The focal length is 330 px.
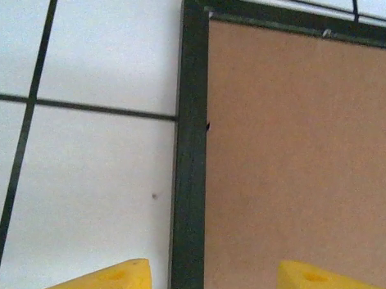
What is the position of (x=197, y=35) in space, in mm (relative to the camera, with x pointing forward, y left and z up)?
(190, -3, 63)

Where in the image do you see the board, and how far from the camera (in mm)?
(333, 172), 188 mm

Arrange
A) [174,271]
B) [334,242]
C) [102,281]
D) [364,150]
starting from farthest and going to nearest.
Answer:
1. [364,150]
2. [334,242]
3. [174,271]
4. [102,281]

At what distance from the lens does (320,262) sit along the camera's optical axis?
17.0 centimetres

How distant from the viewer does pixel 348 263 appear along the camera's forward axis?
17.2 cm

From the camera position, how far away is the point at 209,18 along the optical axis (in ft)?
0.662

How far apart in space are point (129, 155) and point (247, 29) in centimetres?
11.1

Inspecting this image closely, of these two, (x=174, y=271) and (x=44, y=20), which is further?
(x=44, y=20)

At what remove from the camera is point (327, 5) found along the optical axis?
22.9cm

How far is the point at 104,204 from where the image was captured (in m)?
0.161

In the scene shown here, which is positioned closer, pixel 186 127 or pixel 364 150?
pixel 186 127

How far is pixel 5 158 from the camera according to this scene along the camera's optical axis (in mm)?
159

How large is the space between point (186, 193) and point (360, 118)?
0.410 ft

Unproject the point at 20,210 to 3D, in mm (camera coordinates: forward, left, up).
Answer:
(153, 80, -31)

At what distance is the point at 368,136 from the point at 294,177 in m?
0.061

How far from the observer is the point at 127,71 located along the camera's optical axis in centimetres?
18.5

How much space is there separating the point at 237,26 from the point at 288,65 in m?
0.041

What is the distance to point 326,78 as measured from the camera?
0.208 metres
